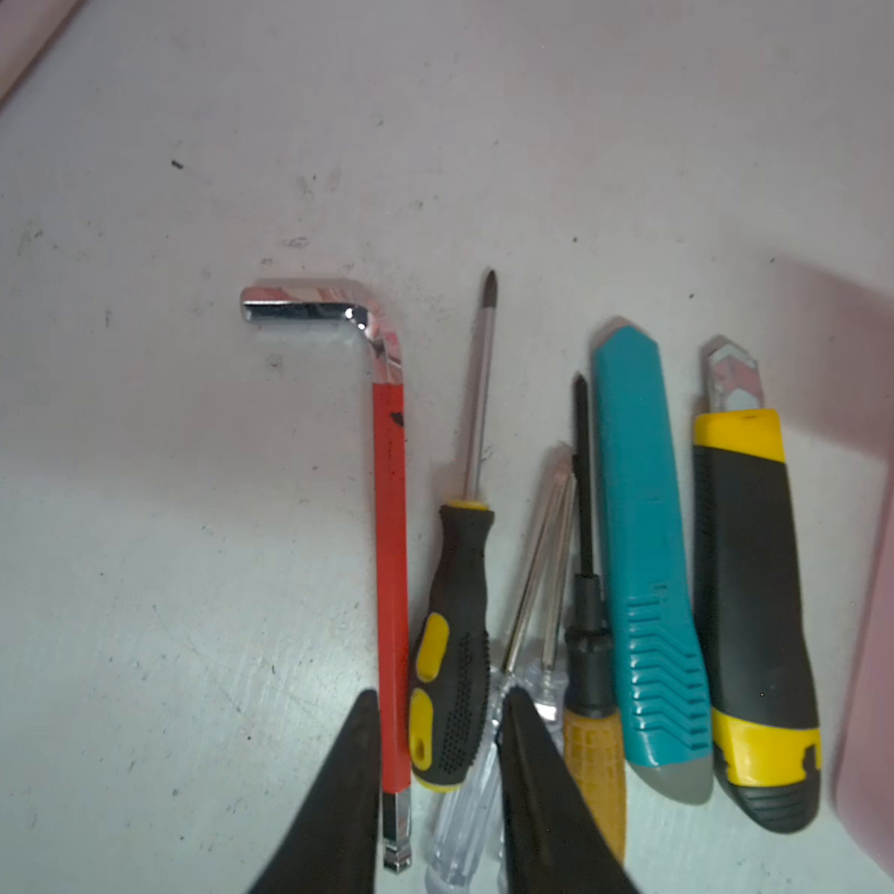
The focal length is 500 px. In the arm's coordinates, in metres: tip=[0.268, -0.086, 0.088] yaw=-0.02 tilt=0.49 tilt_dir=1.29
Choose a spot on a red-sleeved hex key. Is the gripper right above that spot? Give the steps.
Red-sleeved hex key: at (389, 542)
Going straight down, the gripper lands at: (401, 606)
Offset right in the image ≈ -0.003 m
Offset up in the image ≈ 0.020 m
Image right, in the arm's axes = (cos(yaw), sin(yaw)) = (cos(-0.02), sin(-0.02)) = (1.000, -0.020)
Image up, in the arm's axes = (-sin(yaw), cos(yaw)) = (0.020, 1.000)
Move = offset right × image right + offset up × image up = -0.003 × (1.000, -0.020) + 0.020 × (0.020, 1.000) = (-0.003, 0.020) m
Goal = tip + move = (0.268, -0.086) + (-0.003, 0.020) = (0.265, -0.066) m
Length of the move = √((-0.003)² + 0.020²) = 0.02022 m
Lined up (within 0.02 m)? 0.02022 ≥ 0.02, so no
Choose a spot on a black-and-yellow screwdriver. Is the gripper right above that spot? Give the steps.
Black-and-yellow screwdriver: at (452, 643)
Going straight down, the gripper lands at: (401, 606)
Offset right in the image ≈ 0.015 m
Offset up in the image ≈ -0.008 m
Image right, in the arm's axes = (cos(yaw), sin(yaw)) = (cos(-0.02), sin(-0.02)) = (1.000, -0.020)
Image up, in the arm's axes = (-sin(yaw), cos(yaw)) = (0.020, 1.000)
Move = offset right × image right + offset up × image up = 0.015 × (1.000, -0.020) + (-0.008) × (0.020, 1.000) = (0.015, -0.008) m
Goal = tip + move = (0.268, -0.086) + (0.015, -0.008) = (0.283, -0.094) m
Length of the move = √(0.015² + (-0.008)²) = 0.017 m
Lined up (within 0.02 m)? 0.017 < 0.02, so yes
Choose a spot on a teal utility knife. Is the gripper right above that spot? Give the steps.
Teal utility knife: at (648, 542)
Going straight down, the gripper lands at: (401, 606)
Offset right in the image ≈ 0.085 m
Offset up in the image ≈ 0.019 m
Image right, in the arm's axes = (cos(yaw), sin(yaw)) = (cos(-0.02), sin(-0.02)) = (1.000, -0.020)
Image up, in the arm's axes = (-sin(yaw), cos(yaw)) = (0.020, 1.000)
Move = offset right × image right + offset up × image up = 0.085 × (1.000, -0.020) + 0.019 × (0.020, 1.000) = (0.085, 0.017) m
Goal = tip + move = (0.268, -0.086) + (0.085, 0.017) = (0.353, -0.069) m
Length of the move = √(0.085² + 0.017²) = 0.087 m
Lined up (within 0.02 m)? 0.087 ≥ 0.02, so no
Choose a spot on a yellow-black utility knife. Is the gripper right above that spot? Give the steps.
Yellow-black utility knife: at (754, 619)
Going straight down, the gripper lands at: (401, 606)
Offset right in the image ≈ 0.123 m
Offset up in the image ≈ -0.008 m
Image right, in the arm's axes = (cos(yaw), sin(yaw)) = (cos(-0.02), sin(-0.02)) = (1.000, -0.020)
Image up, in the arm's axes = (-sin(yaw), cos(yaw)) = (0.020, 1.000)
Move = offset right × image right + offset up × image up = 0.123 × (1.000, -0.020) + (-0.008) × (0.020, 1.000) = (0.123, -0.010) m
Goal = tip + move = (0.268, -0.086) + (0.123, -0.010) = (0.391, -0.096) m
Length of the move = √(0.123² + (-0.010)²) = 0.123 m
Lined up (within 0.02 m)? 0.123 ≥ 0.02, so no
